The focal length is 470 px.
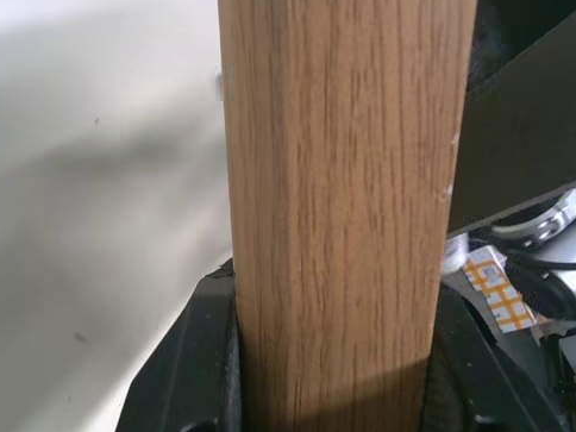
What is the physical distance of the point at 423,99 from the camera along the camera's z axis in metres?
0.062

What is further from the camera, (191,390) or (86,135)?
(86,135)

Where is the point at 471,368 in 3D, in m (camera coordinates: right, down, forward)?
(0.025, 0.021, 0.064)

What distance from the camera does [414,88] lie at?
62 mm

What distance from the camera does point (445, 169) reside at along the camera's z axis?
0.214ft

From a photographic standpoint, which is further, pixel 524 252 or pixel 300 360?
pixel 524 252

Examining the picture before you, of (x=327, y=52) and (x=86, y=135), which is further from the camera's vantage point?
(x=86, y=135)

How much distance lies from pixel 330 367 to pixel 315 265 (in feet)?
0.051

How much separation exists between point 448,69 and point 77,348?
0.175m

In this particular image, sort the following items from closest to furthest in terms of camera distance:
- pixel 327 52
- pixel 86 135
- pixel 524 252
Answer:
pixel 327 52, pixel 86 135, pixel 524 252

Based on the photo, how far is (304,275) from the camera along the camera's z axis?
0.064 metres

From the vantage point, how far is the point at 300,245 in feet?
0.206

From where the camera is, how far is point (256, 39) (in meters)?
0.062

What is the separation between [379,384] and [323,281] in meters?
0.019

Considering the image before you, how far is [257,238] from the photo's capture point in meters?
0.066

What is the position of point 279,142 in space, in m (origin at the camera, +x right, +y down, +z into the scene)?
(-0.001, -0.010, 0.062)

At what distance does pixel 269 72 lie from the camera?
0.202ft

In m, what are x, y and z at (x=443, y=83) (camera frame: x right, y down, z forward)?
(0.020, -0.017, 0.062)

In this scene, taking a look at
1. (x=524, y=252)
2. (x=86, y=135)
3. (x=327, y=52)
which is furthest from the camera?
(x=524, y=252)

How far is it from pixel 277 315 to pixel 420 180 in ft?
0.089

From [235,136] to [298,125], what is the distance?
12 mm

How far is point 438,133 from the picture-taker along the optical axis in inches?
2.51
